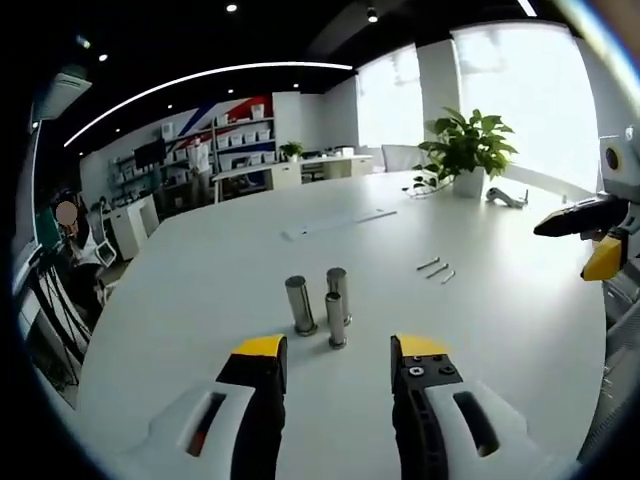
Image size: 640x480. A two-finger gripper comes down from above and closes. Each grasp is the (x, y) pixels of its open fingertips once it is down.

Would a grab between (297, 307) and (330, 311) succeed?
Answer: No

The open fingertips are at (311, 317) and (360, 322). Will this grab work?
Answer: Yes

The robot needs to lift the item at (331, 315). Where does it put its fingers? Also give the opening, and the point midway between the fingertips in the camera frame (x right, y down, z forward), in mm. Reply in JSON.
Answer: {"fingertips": [[321, 317], [350, 323]], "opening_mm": 28, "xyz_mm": [2, 70, 184]}

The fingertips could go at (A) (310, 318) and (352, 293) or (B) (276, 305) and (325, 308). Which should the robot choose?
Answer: B

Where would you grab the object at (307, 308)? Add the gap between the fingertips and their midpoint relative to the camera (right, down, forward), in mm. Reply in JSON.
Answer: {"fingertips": [[276, 318], [321, 294]], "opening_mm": 53, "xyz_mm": [-32, 61, 201]}

